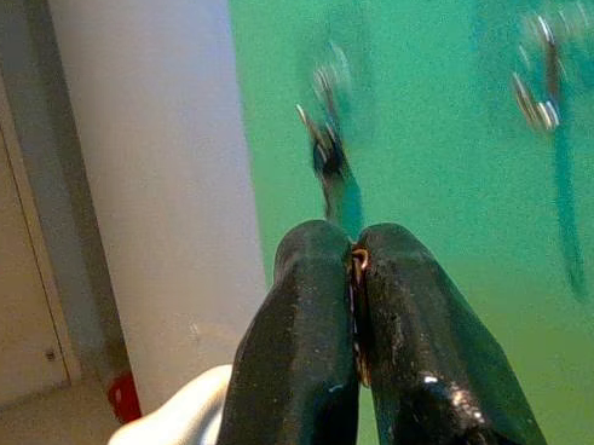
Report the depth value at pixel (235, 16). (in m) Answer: Approximately 0.285 m.
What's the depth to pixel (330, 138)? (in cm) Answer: Estimated at 22.1 cm.
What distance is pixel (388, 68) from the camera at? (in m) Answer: That's 0.185 m.
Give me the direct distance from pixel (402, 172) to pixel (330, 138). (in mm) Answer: The distance is about 44 mm.
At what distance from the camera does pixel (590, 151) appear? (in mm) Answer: Its depth is about 128 mm.
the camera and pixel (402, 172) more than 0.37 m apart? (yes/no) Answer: No
